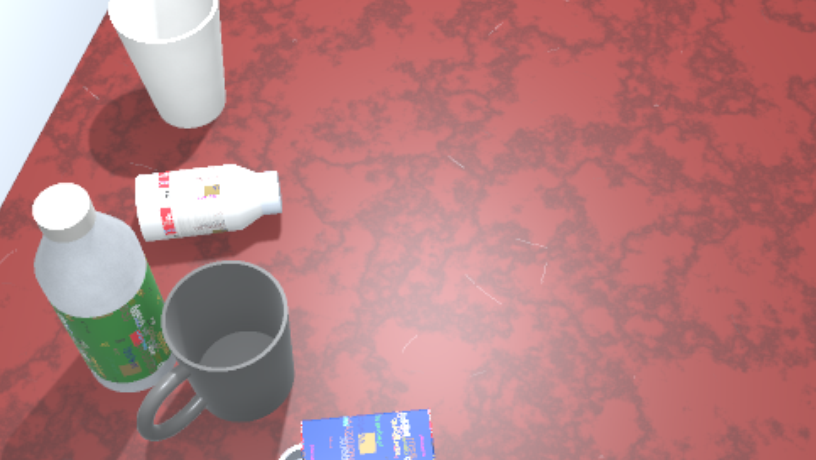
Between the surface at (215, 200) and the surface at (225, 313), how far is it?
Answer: Around 8 cm.
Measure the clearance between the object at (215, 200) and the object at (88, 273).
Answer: Around 5 cm.
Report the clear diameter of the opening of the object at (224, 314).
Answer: Around 7 cm.
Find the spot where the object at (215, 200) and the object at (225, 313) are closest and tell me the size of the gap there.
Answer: Around 7 cm.
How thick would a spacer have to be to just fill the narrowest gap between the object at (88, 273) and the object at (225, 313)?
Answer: Around 1 cm.
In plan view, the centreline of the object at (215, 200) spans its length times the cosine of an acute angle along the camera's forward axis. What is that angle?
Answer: Around 83 degrees.
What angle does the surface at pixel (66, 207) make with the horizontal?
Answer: Around 0 degrees.
